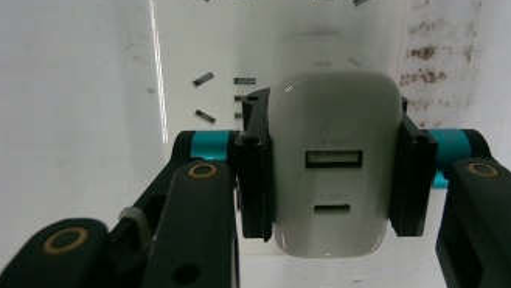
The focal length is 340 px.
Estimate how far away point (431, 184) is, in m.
0.084
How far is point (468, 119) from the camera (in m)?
0.161
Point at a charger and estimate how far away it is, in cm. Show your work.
Pixel: (333, 98)
Endpoints: (274, 145), (395, 145)
Apparent size = 395 − 274 = 121 px
Real size ≈ 3.1 cm
Distance = focal length × real size / apparent size = 340 × 3.1 / 121 = 8.7 cm
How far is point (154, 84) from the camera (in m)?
0.146
